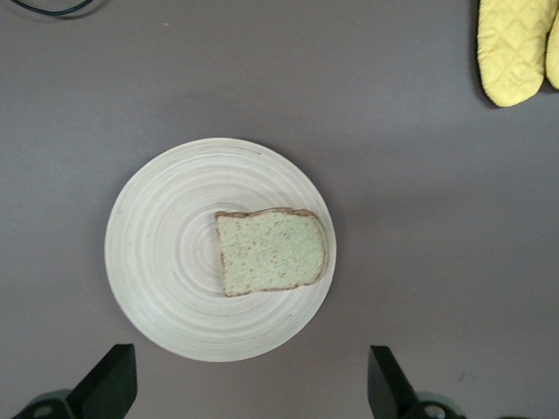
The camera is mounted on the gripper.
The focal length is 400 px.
Please report the distance between the fingertips and the plate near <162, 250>. Measure in metres. No need to be exact. Number only. 0.39
What forward advance puts the fingertips level with the slice near <272, 250> (metres)? No need to be exact. Number only. 0.36
